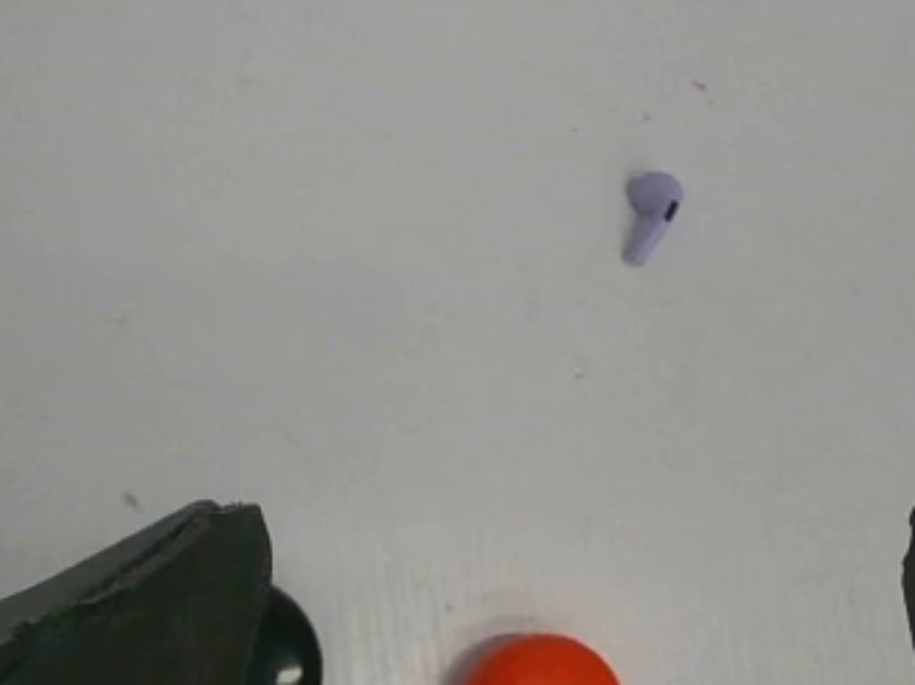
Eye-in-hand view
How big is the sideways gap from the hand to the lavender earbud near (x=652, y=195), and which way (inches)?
right: 0.9
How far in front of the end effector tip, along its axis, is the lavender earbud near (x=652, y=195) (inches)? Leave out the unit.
8.0
